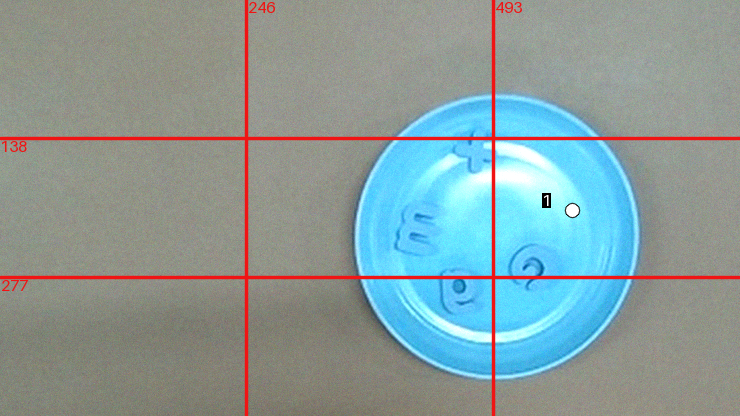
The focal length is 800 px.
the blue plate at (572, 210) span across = 7.8 inches
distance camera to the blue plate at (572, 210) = 22.3 inches
